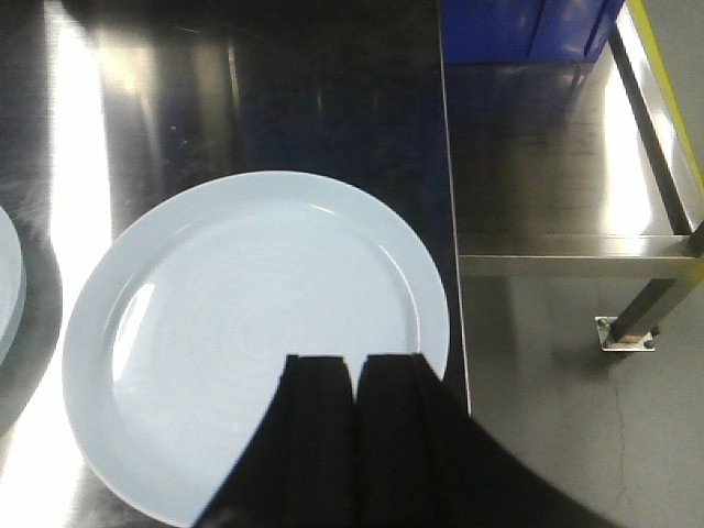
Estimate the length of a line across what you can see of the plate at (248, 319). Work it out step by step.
Real size ≈ 18.1 cm
Edges: (71, 426), (408, 225)
Apparent size = √((408 − 71)² + (426 − 225)²) = 392 px
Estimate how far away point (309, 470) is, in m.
0.079
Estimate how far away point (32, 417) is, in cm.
26.1
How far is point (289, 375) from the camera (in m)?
0.101
